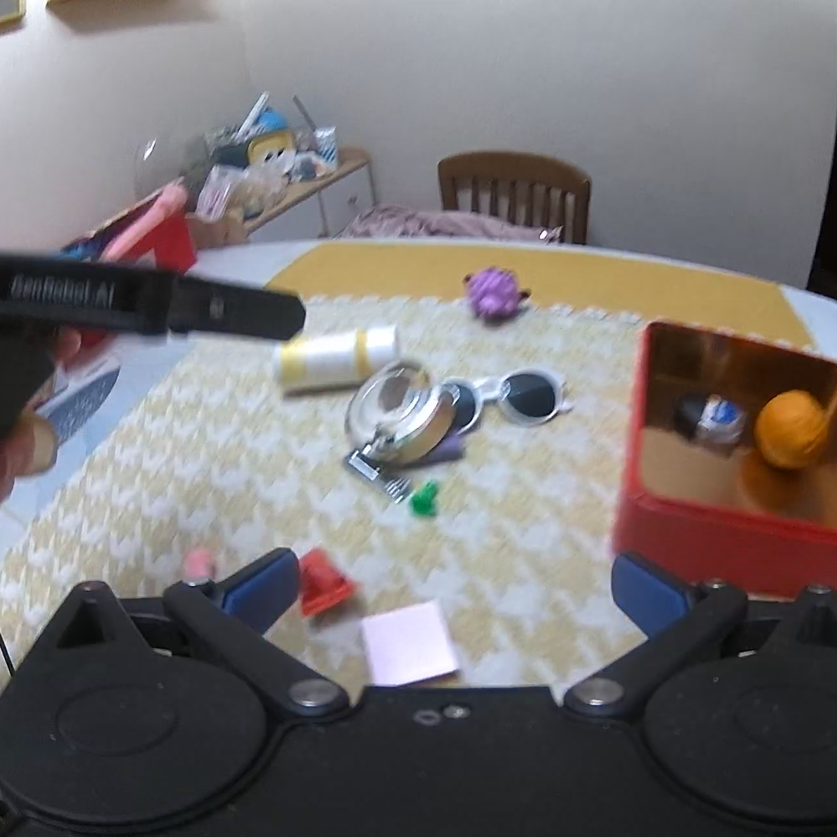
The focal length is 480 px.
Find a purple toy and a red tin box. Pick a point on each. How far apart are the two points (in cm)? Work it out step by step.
Purple toy: pixel (494, 292), depth ≈ 44.2 cm
Red tin box: pixel (747, 537), depth ≈ 20.8 cm
Gap in the image plane ≈ 22.0 cm
Depth gap = 44.2 - 20.8 = 23.4 cm
Total distance = √(gap in the image plane² + depth gap²) = √(22.0² + 23.4²) = 32.1 cm
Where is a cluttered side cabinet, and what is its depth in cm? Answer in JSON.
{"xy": [273, 174], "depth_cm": 88.8}
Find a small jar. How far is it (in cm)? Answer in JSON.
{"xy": [715, 417], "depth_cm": 31.2}
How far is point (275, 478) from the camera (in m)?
0.332
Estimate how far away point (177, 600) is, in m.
0.075
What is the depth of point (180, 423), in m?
0.390
